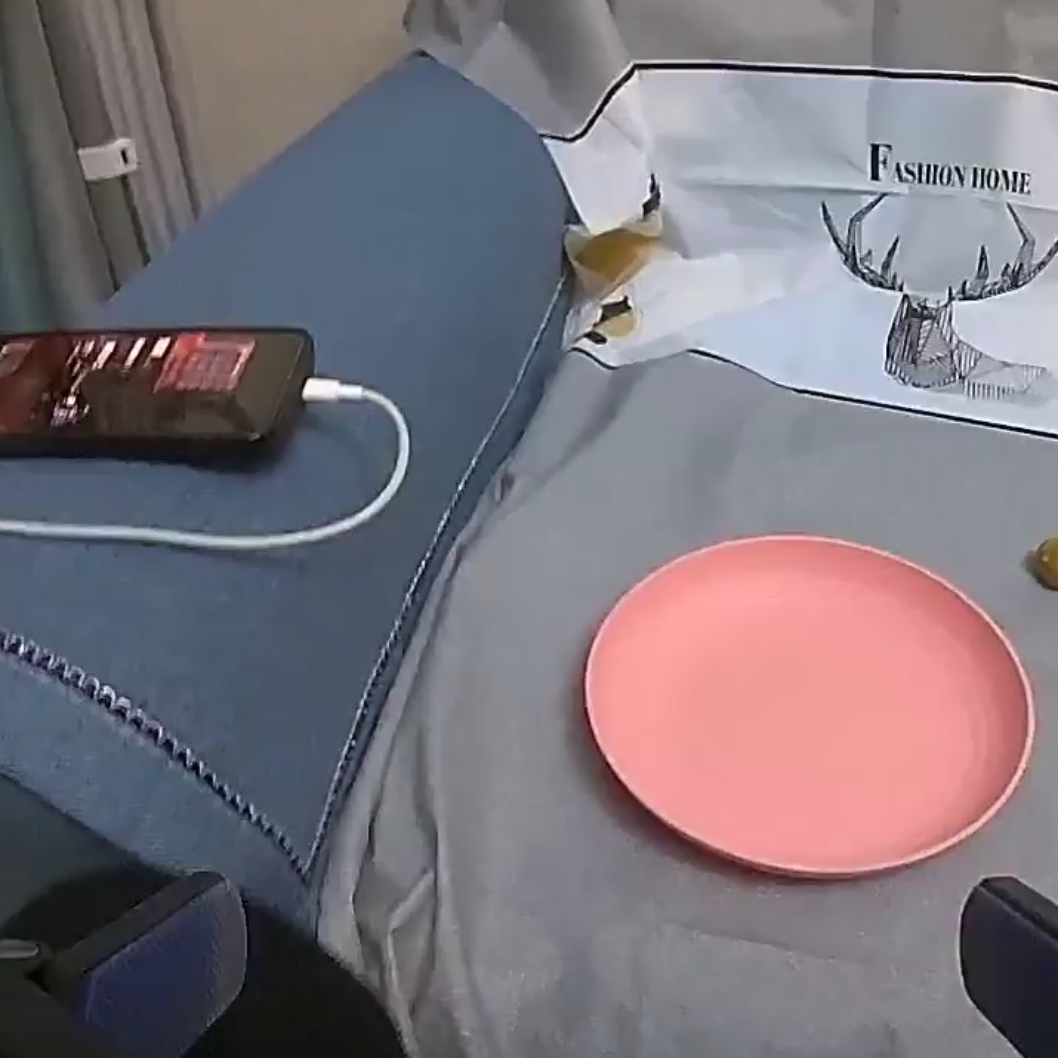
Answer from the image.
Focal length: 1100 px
[request] check: width of the pink plate < 100 millimetres? Yes or no?
[reply] no
[request] Tell me the distance from the viewpoint to the phone. Tell me briefly.
[reply] Close to 399 millimetres.
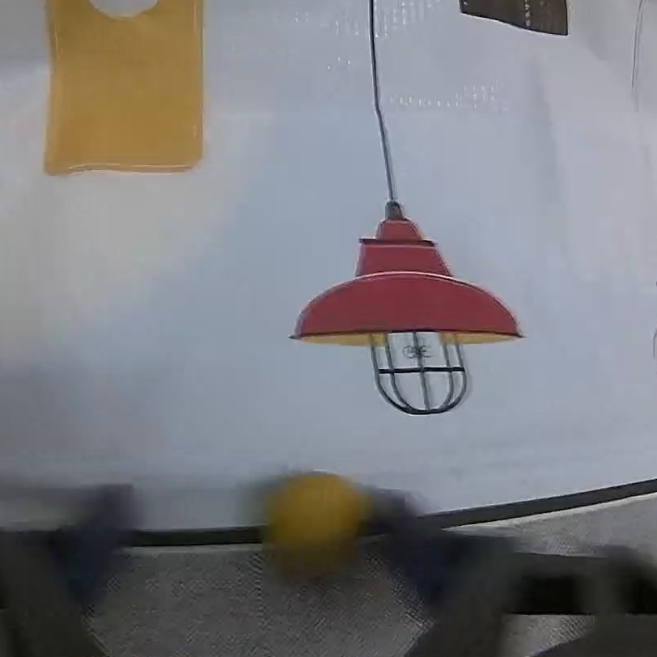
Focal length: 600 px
[request] Tell me the distance from the viewpoint to the small yellow round fruit. Tell me briefly.
[reply] Close to 151 millimetres.
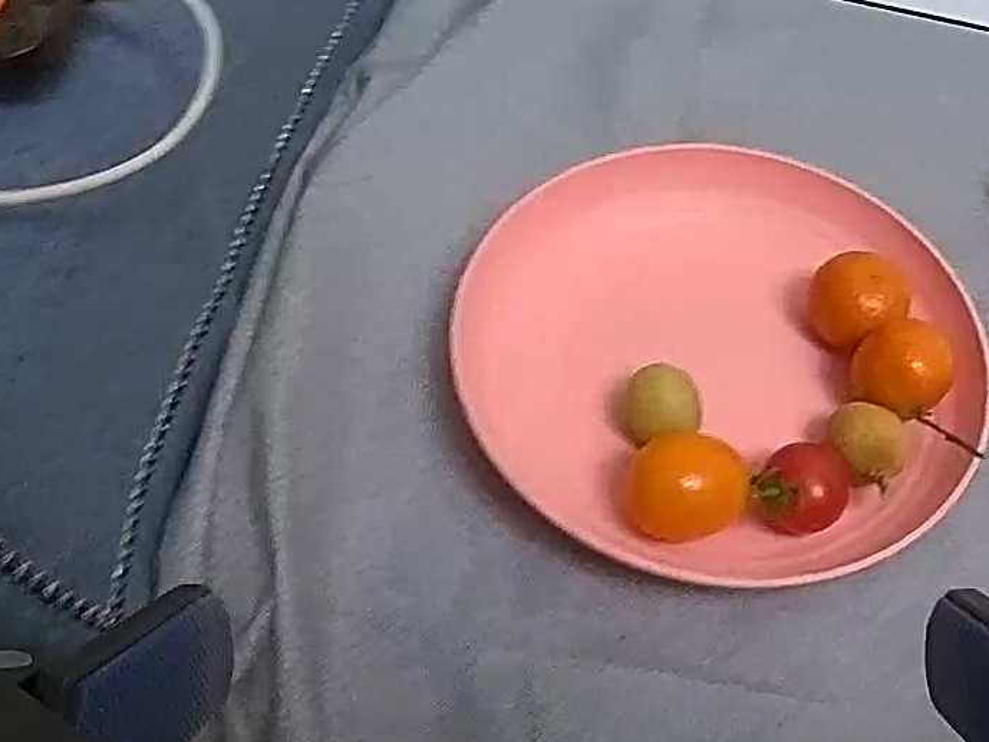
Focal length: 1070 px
[request] Tell me the distance from the viewpoint to the red cherry tomato @ (801, 491). Tell me briefly.
[reply] Close to 348 millimetres.
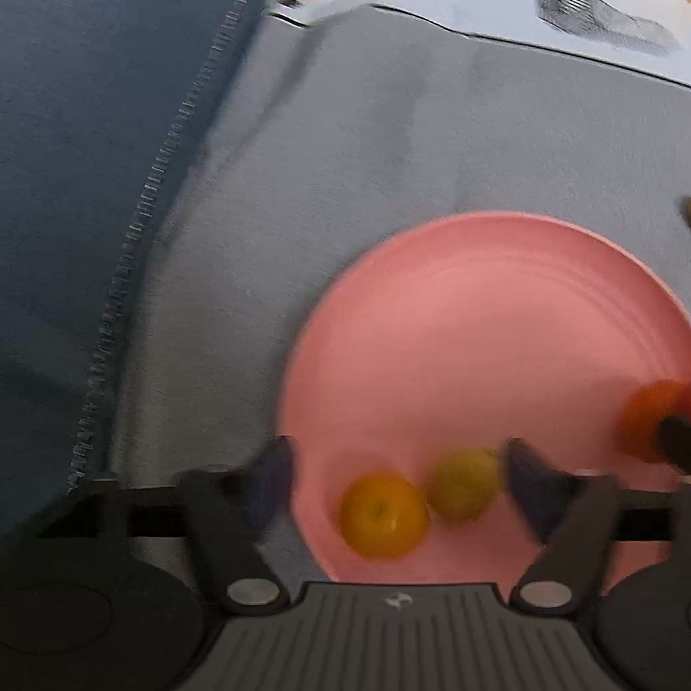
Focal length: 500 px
[request] Tell me the distance from the viewpoint to the small orange fruit @ (384, 511). Tell me briefly.
[reply] Close to 185 millimetres.
